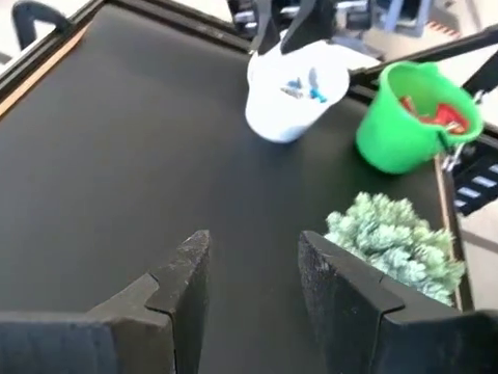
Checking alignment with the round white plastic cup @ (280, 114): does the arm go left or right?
right
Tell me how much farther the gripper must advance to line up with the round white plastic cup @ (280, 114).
~41.2 centimetres
